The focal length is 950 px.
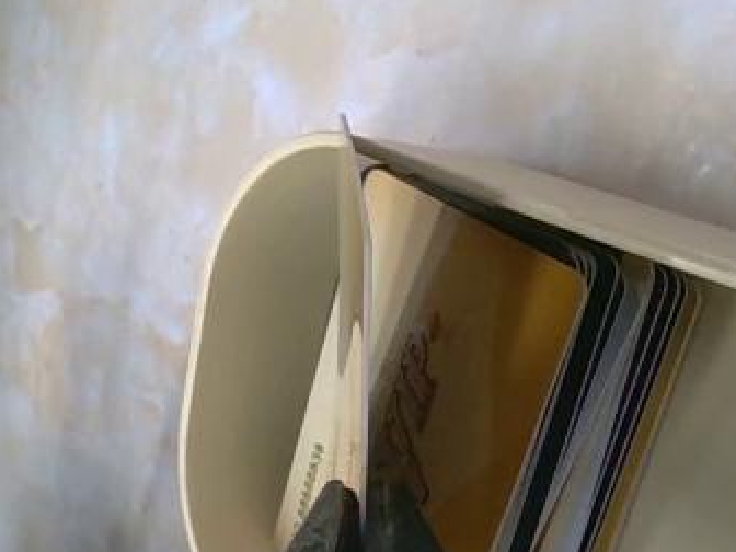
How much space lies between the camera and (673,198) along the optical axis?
160 mm

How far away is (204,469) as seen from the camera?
0.195m

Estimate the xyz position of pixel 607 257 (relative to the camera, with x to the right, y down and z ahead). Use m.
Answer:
(0.036, -0.003, 0.141)

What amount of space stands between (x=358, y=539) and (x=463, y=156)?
7.9 centimetres

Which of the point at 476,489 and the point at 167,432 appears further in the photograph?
the point at 167,432

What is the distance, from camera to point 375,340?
0.564ft

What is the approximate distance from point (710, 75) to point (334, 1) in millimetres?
101

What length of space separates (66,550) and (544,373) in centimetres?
25.6

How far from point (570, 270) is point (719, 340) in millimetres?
29

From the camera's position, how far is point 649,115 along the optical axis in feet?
0.538

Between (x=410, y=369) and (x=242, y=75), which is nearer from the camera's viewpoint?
(x=410, y=369)

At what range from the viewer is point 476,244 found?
155 millimetres

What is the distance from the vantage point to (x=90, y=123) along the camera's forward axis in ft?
1.065

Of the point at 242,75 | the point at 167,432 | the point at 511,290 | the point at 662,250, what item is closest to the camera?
the point at 662,250

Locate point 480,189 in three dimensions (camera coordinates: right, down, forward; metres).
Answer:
(0.017, -0.013, 0.147)

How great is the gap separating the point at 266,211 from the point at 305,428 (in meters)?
0.045

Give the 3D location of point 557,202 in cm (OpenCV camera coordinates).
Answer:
(2.8, -1.1, 14.0)

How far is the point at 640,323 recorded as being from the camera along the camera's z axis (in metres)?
0.145

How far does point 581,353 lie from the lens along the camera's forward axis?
14.4 centimetres

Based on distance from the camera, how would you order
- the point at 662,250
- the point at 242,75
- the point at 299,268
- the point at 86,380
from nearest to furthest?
the point at 662,250
the point at 299,268
the point at 242,75
the point at 86,380

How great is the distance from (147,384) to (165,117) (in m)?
0.082

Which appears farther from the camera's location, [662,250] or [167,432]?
[167,432]

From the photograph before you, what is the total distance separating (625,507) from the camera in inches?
6.12
